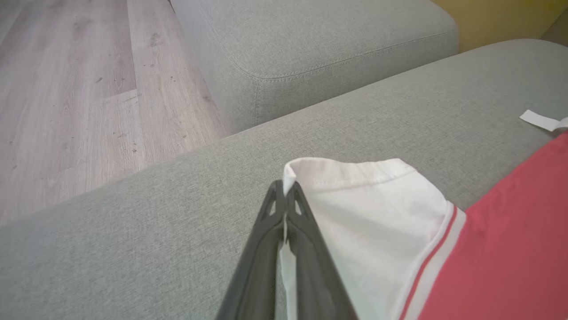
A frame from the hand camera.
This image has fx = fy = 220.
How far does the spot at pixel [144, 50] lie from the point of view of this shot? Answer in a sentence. From the lens, the spot at pixel [144, 50] is about 99.0cm away.
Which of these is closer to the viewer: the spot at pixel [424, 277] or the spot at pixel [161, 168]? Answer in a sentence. Of the spot at pixel [424, 277] and the spot at pixel [161, 168], the camera is closer to the spot at pixel [424, 277].
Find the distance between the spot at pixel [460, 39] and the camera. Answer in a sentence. The spot at pixel [460, 39] lies at roughly 52.0cm from the camera.
